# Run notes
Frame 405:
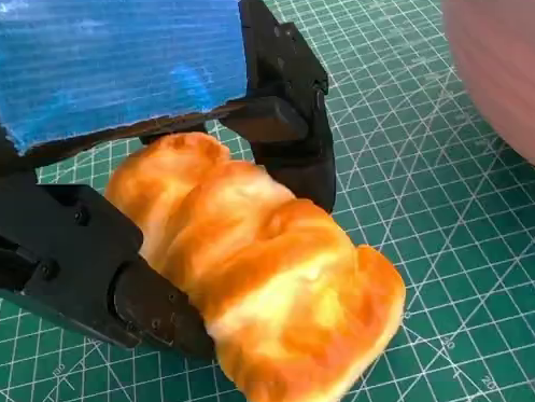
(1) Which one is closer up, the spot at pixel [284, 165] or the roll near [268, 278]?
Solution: the roll near [268, 278]
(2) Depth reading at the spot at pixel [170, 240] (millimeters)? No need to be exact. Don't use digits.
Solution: one hundred nineteen millimetres
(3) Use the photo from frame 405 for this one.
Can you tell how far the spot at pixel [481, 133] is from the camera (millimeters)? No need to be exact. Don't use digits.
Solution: one hundred ninety-six millimetres
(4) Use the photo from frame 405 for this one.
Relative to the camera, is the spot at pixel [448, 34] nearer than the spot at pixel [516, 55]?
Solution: no
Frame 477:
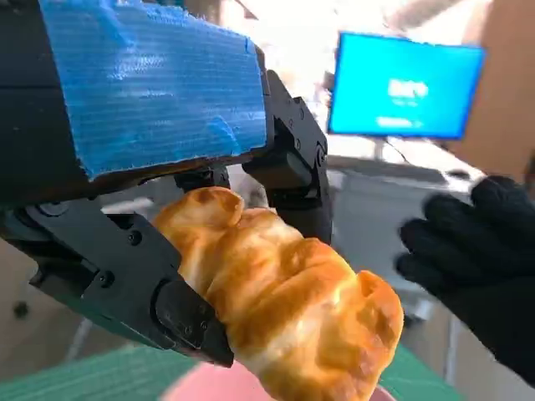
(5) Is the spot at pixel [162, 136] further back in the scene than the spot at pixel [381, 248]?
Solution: no
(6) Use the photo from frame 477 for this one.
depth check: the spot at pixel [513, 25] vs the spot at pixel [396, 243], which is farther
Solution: the spot at pixel [513, 25]
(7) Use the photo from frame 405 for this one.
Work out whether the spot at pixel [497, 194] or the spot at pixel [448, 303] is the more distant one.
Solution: the spot at pixel [497, 194]
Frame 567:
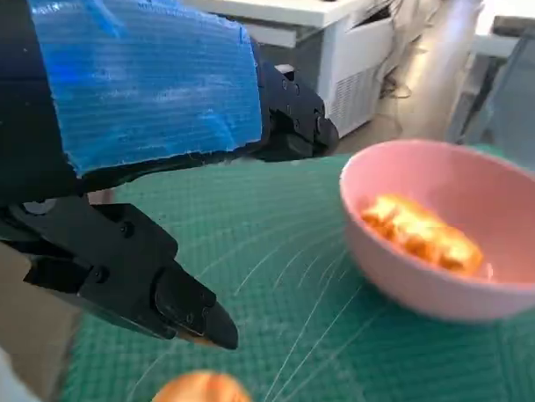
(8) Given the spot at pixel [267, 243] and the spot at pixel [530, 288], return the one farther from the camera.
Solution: the spot at pixel [267, 243]
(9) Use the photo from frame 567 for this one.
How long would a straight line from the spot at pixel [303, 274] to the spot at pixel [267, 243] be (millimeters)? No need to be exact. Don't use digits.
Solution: fifty-six millimetres
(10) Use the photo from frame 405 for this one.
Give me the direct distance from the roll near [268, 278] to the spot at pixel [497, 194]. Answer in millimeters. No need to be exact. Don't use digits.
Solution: one hundred sixteen millimetres
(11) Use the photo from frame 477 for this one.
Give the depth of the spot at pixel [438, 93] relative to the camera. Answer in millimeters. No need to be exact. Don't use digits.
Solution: one thousand one hundred forty-nine millimetres
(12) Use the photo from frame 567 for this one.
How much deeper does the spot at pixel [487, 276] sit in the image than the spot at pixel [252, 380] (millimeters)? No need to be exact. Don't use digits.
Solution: sixty-three millimetres
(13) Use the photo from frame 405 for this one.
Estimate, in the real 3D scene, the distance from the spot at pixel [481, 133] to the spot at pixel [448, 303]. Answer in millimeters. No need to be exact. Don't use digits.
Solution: eighty-seven millimetres
